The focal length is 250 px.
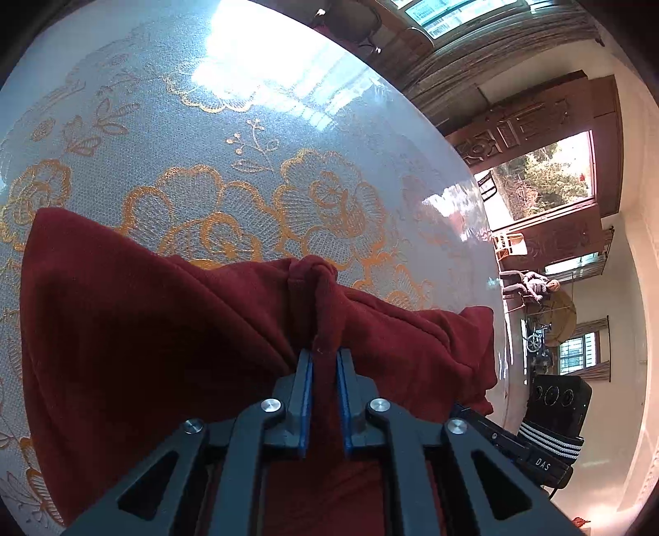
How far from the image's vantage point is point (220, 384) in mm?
117

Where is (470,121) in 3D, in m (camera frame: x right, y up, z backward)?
(1.670, 1.896, -2.063)

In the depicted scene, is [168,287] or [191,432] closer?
[191,432]

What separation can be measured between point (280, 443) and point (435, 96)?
294.6 cm

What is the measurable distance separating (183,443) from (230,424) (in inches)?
0.74

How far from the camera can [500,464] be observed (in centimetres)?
4.9

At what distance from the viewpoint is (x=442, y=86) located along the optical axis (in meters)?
1.73

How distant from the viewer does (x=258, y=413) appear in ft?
0.25

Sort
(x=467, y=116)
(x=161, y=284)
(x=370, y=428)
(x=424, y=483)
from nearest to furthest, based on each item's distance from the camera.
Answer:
(x=424, y=483) < (x=370, y=428) < (x=161, y=284) < (x=467, y=116)

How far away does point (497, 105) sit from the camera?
1.74 m

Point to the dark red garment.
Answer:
(156, 329)

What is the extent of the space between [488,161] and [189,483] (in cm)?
381.4

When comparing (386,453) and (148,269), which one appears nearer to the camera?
(386,453)

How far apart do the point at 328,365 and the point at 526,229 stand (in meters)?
5.21

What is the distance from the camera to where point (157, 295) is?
0.318ft

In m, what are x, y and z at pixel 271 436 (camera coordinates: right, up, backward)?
(-0.017, -0.047, -0.071)

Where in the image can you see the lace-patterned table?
[246,136]

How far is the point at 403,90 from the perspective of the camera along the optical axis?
189.2 cm

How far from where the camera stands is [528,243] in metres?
3.54
